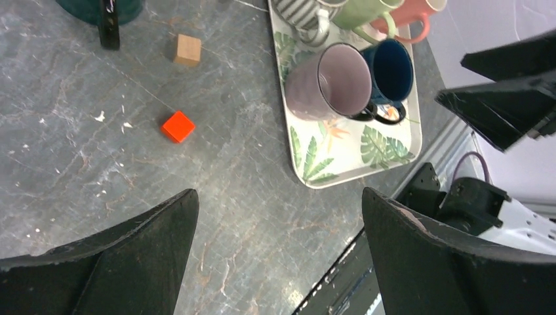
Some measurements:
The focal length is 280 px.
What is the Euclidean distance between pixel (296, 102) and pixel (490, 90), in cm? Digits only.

20.6

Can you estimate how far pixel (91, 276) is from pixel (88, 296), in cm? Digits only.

0.5

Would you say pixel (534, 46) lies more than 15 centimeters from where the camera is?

yes

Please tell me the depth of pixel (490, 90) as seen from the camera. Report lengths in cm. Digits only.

24.9

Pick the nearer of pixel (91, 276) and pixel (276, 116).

pixel (91, 276)

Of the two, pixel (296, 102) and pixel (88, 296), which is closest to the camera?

pixel (88, 296)

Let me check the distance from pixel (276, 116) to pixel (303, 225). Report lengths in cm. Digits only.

16.3

